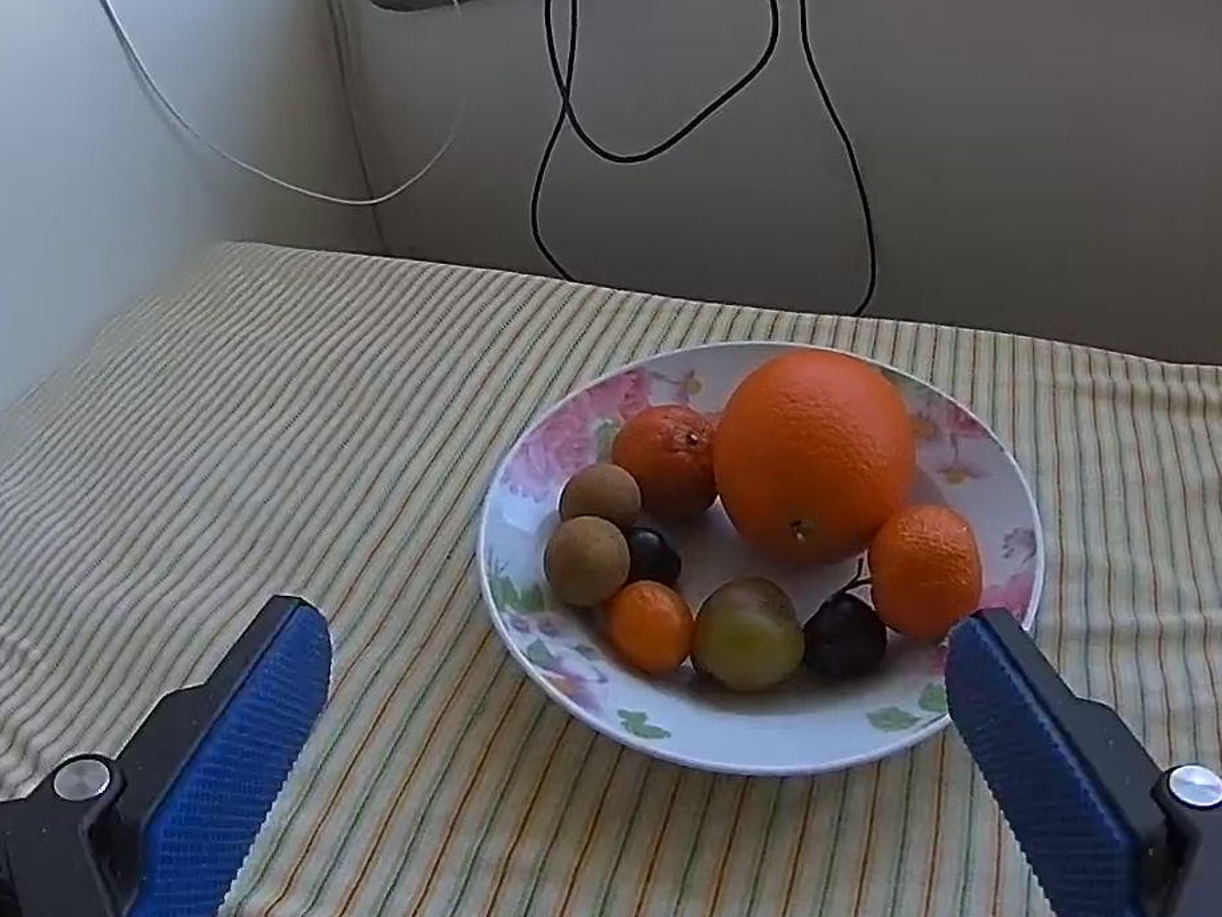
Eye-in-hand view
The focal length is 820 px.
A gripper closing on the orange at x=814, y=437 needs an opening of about 5.8 centimeters.
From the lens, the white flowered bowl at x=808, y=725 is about 19.7 centimeters away.
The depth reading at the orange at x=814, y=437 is 22.3 centimeters.
